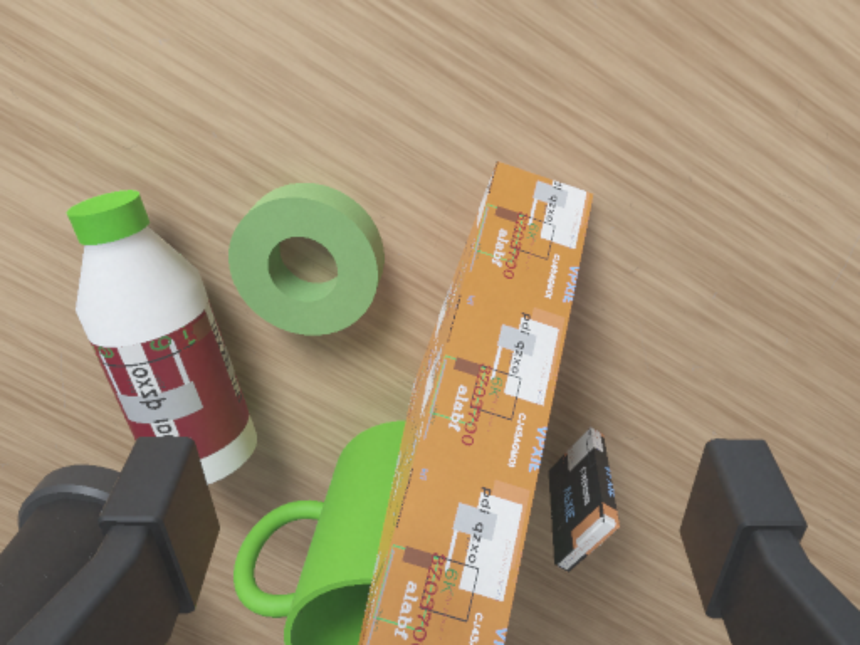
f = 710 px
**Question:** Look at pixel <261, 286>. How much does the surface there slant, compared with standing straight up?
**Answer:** 90 deg

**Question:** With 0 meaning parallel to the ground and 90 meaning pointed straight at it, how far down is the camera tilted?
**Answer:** 60 deg

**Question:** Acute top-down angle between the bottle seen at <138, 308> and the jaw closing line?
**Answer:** 81 deg

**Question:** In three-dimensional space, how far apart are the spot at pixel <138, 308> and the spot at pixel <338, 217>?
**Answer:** 9.2 cm

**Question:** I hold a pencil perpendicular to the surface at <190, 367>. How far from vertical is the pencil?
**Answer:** 51 deg

